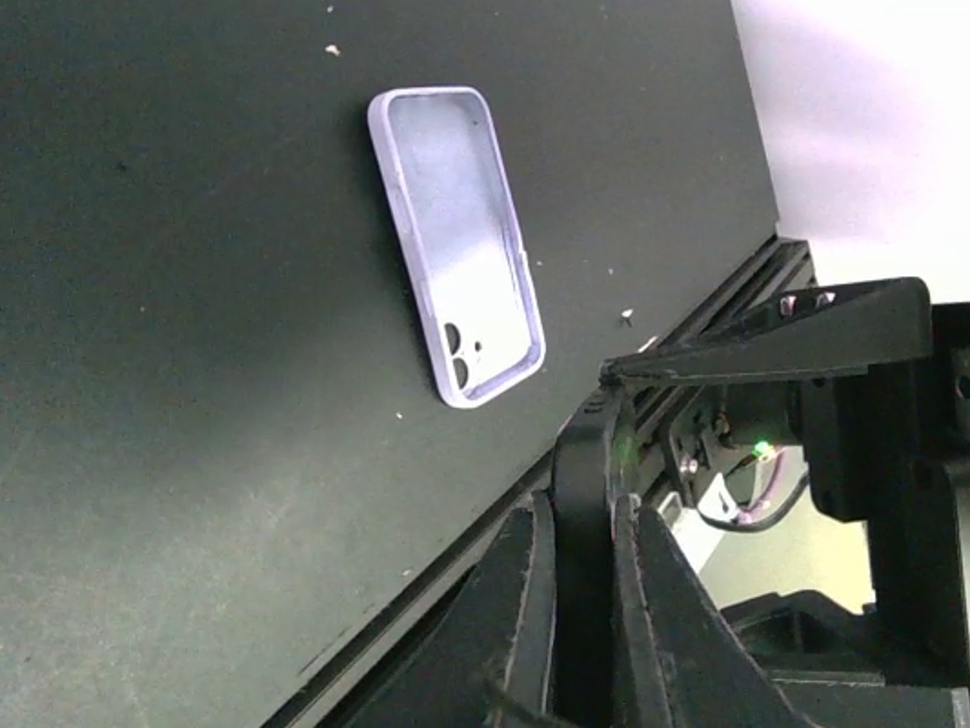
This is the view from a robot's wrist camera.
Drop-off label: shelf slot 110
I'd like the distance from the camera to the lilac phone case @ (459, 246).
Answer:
35.4 cm
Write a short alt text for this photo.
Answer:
An empty lilac phone case rests on a dark table beside a black robotic gripper.
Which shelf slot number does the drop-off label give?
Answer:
The drop-off label gives shelf slot 110.
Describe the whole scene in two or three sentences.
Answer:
A light purple phone case lies open side up on a dark tabletop scattered with a few small pale specks. Black gripper parts reach in from the lower right, over the edge of the table. Beyond the edge there are some wires and a small green light, with a bright white surface at the upper right.
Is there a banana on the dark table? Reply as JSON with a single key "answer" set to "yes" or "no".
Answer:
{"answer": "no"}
